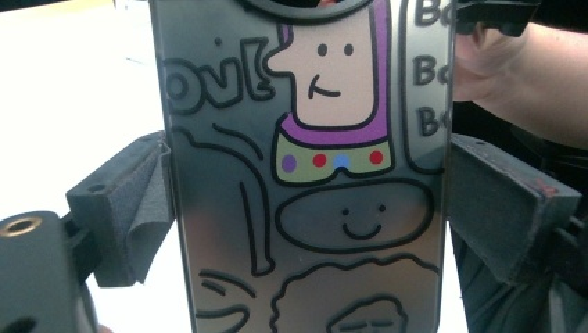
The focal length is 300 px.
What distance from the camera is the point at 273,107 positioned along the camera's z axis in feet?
0.24

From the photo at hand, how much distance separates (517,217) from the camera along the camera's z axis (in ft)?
0.22

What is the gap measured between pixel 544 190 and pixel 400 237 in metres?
0.03

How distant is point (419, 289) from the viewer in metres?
0.09

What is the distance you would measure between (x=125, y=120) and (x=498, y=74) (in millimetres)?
312

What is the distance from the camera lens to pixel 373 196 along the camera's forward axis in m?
0.08

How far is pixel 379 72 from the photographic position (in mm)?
73

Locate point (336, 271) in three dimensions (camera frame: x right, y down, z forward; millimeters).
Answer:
(11, 28, 80)

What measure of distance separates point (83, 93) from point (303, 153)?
11.62 inches

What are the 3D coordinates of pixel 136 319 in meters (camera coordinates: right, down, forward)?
(-0.078, 0.076, 0.148)

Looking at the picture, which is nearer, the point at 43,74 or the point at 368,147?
the point at 368,147

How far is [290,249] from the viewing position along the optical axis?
7.8 cm

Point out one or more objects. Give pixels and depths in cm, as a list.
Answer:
- case [305, 172]: 7.6 cm

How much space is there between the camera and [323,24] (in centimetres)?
7.0

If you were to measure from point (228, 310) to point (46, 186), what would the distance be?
7.38 inches

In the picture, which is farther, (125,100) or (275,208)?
(125,100)

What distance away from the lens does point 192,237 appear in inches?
3.11

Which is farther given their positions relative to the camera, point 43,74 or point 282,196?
point 43,74
